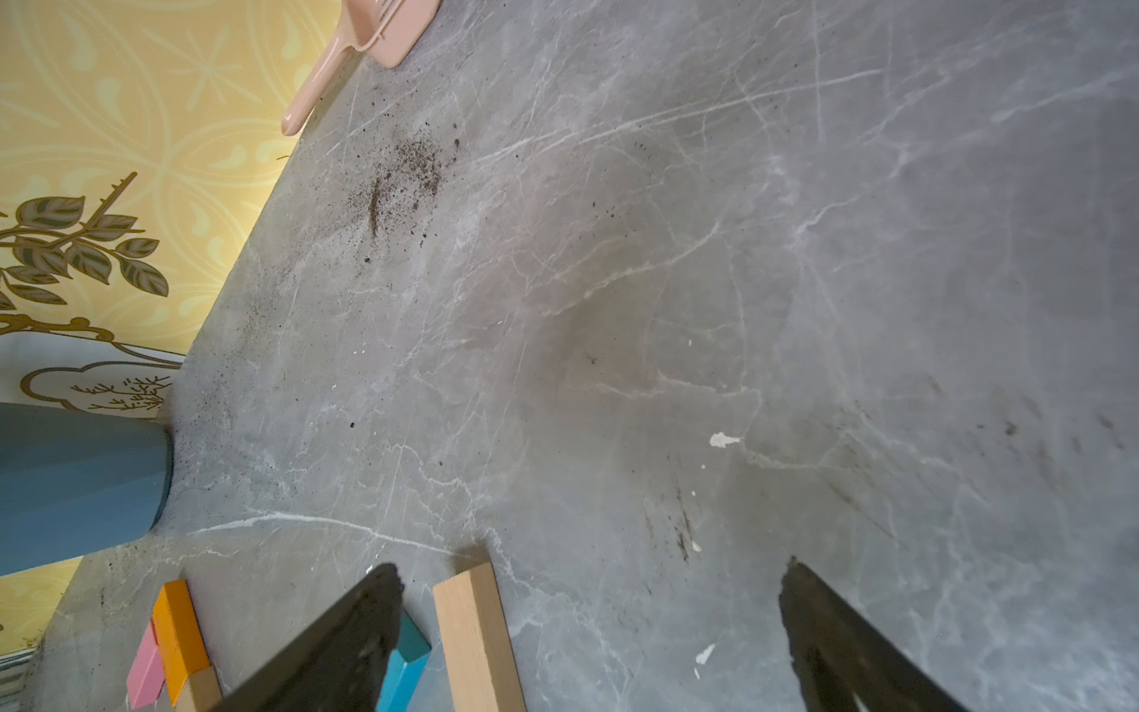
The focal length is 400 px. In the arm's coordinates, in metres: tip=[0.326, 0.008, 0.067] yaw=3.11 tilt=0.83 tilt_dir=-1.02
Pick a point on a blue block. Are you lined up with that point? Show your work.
Blue block: at (404, 666)
Where the gripper would land if lowered vertically: (672, 538)
Offset right in the image ≈ -0.129 m
Offset up in the image ≈ -0.066 m
Image right, in the arm's axes = (cos(yaw), sin(yaw)) = (cos(3.11), sin(3.11)) = (-1.000, 0.032)
Image up, in the arm's axes = (-sin(yaw), cos(yaw)) = (-0.032, -1.000)
Move = offset right × image right + offset up × image up = -0.129 × (-1.000, 0.032) + (-0.066) × (-0.032, -1.000) = (0.131, 0.062) m
New position = tip + move = (0.326, 0.008) + (0.131, 0.062) = (0.457, 0.070) m
Length of the move = √(0.131² + 0.062²) = 0.145 m
Lined up (within 0.02 m)? 0.145 ≥ 0.02, so no
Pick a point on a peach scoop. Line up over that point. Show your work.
Peach scoop: at (363, 37)
Where the gripper would land if lowered vertically: (672, 538)
Offset right in the image ≈ -0.212 m
Offset up in the image ≈ 0.301 m
Image right, in the arm's axes = (cos(yaw), sin(yaw)) = (cos(3.11), sin(3.11)) = (-1.000, 0.032)
Image up, in the arm's axes = (-sin(yaw), cos(yaw)) = (-0.032, -1.000)
Move = offset right × image right + offset up × image up = -0.212 × (-1.000, 0.032) + 0.301 × (-0.032, -1.000) = (0.202, -0.308) m
New position = tip + move = (0.326, 0.008) + (0.202, -0.308) = (0.528, -0.300) m
Length of the move = √(0.202² + (-0.308)²) = 0.368 m
Already lined up (within 0.02 m)? 0.368 ≥ 0.02, so no
